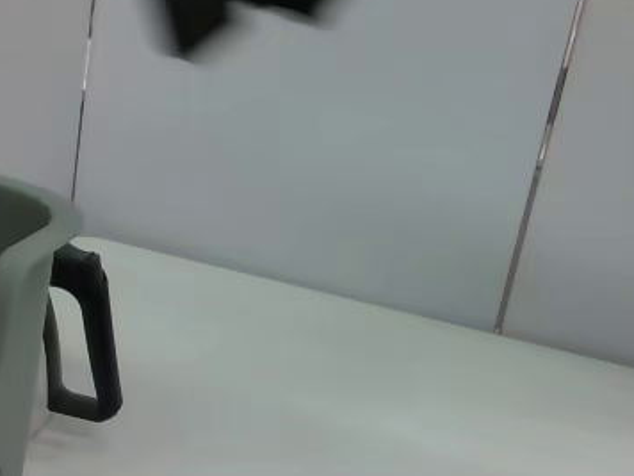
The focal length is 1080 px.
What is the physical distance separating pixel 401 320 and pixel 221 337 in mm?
176

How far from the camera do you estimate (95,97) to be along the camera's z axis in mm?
909

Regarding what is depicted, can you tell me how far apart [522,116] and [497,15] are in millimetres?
81

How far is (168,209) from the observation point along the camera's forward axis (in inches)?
36.47

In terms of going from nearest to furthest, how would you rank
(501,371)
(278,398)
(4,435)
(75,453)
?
(4,435) → (75,453) → (278,398) → (501,371)

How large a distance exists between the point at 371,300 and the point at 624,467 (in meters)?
0.281

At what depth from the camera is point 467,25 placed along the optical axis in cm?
85.5

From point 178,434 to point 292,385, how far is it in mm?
115

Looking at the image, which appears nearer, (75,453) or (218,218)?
(75,453)

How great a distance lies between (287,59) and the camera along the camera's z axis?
0.880 meters

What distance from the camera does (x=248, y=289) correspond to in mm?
879

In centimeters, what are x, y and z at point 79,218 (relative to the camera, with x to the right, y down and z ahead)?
(-7.3, -0.6, 33.1)

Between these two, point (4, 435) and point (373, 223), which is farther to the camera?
point (373, 223)

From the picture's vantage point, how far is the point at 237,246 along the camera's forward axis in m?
0.927

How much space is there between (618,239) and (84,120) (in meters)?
0.449

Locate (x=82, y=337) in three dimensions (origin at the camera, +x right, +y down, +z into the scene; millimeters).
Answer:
(-157, 67, 720)

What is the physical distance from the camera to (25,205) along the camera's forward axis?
1.142ft

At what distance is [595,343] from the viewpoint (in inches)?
35.53

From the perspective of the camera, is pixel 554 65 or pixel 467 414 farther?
pixel 554 65

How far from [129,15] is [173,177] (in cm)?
13.7

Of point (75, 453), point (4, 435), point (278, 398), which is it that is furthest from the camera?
point (278, 398)

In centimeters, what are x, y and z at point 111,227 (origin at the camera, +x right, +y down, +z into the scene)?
(-17.9, -0.9, 93.8)

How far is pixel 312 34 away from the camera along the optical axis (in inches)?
34.33
